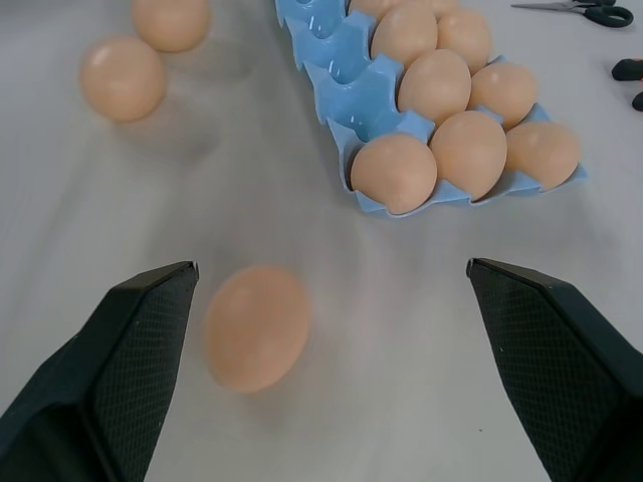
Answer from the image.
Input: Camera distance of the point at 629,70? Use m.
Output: Around 0.315 m
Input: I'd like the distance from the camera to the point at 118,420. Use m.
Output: Around 0.061 m
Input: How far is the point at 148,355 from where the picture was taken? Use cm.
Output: Around 7.1 cm
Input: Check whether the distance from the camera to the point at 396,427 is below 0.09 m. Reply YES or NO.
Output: NO
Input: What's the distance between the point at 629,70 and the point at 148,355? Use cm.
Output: Around 40.6 cm
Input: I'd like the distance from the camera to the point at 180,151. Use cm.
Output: Around 20.9 cm
